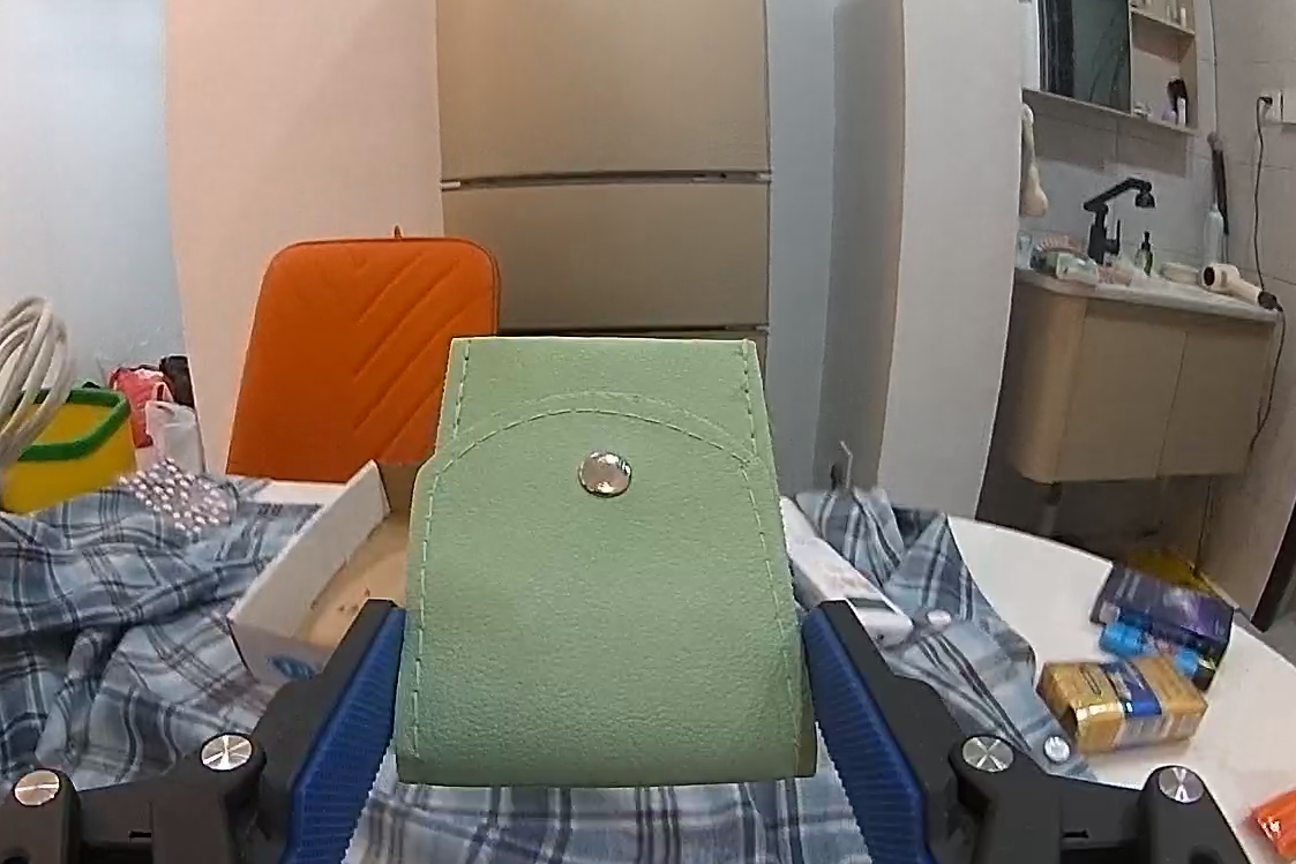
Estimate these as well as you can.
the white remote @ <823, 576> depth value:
37 cm
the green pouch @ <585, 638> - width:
7 cm
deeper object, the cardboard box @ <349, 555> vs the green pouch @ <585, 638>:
The cardboard box
